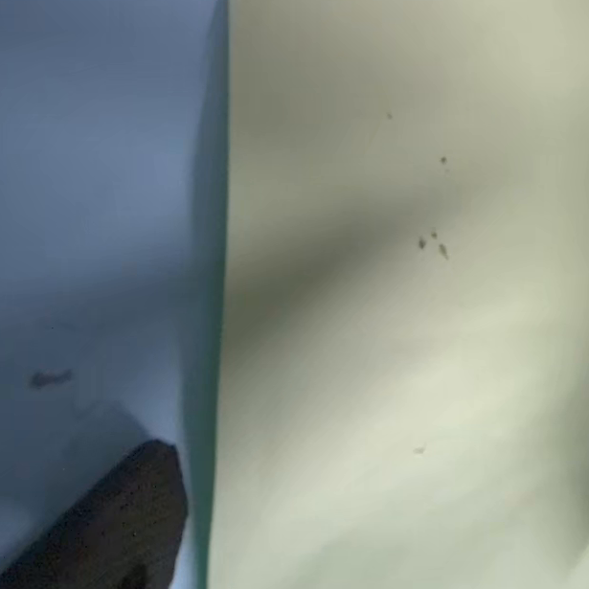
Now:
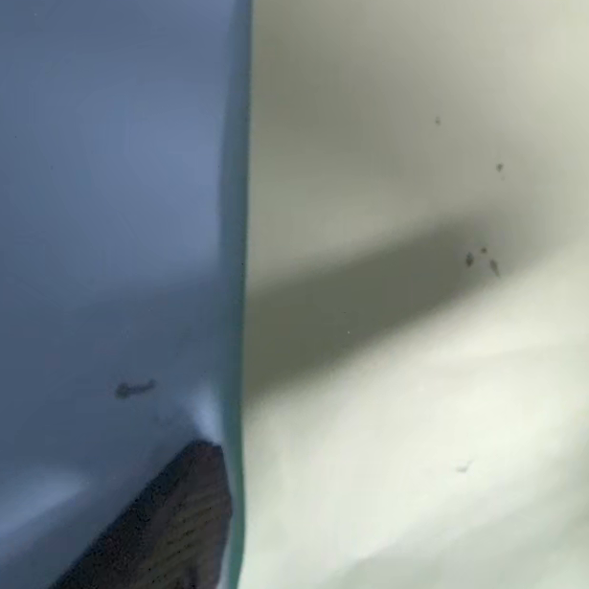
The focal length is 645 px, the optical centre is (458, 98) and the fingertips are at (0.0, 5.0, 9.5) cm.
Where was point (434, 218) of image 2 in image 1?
[389, 204]
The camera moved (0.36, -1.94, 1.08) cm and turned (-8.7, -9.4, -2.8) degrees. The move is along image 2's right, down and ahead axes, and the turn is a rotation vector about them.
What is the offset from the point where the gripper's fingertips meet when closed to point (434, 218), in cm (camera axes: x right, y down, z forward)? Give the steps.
Match in image 1: (389, 204)
Lens distortion: small
Without the rotation = (389, 204) rotated by (8.7, 9.4, 2.8) degrees = (493, 104)
Parallax in y = 104 - 218 = -114 px
Pixels from centre = 104 - 98 = 6 px
Depth = (focal length × move down - pixels from centre × move ahead) / parallax = (645 × (-1.94) - 6 × 1.08) / (-114) = (-1251.3 - 6.48) / (-114) = -1257.78 / (-114) = 11.0 cm
Right of the camera ≈ -0.4 cm
Down from the camera ≈ 1.9 cm
From the fingertips = (right, down, depth) - fingertips = (-0.4, 1.9, 11.0) - (0.0, 5.0, 9.5) = (-0.4, -3.1, 1.5) cm
Would closing now pinch that exact spot? no
